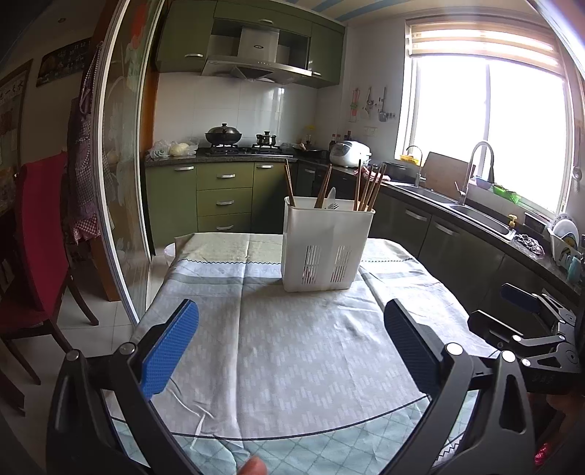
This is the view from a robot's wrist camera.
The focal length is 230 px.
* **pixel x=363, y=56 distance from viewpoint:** 1.58 m.
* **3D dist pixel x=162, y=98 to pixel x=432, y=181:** 2.37 m.
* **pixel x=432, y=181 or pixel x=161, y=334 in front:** Pixel x=161, y=334.
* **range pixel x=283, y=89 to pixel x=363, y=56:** 0.93 m.
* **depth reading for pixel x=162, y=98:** 1.54 m.
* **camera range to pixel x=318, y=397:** 0.22 m.
